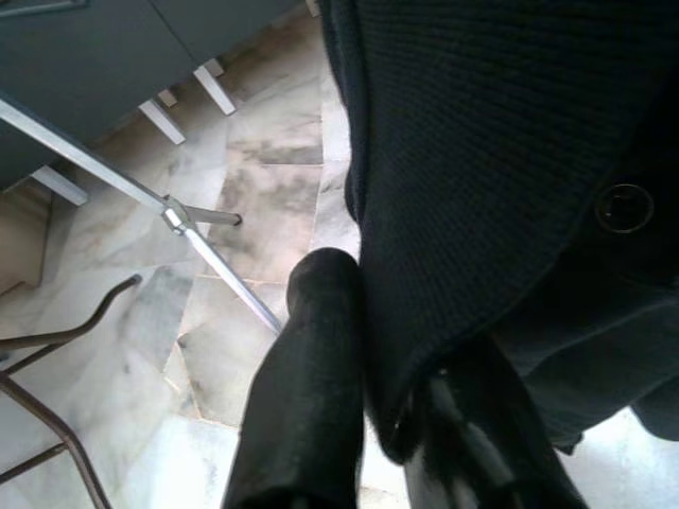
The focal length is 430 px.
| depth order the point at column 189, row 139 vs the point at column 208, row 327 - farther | point at column 189, row 139 |
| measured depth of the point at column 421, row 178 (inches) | 2.5 |
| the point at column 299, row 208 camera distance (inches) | 39.5 |
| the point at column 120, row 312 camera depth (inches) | 42.3 |
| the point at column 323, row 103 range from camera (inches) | 45.5 |
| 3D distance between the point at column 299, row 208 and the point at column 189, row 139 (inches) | 21.4 |
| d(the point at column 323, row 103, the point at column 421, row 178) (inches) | 45.9 |
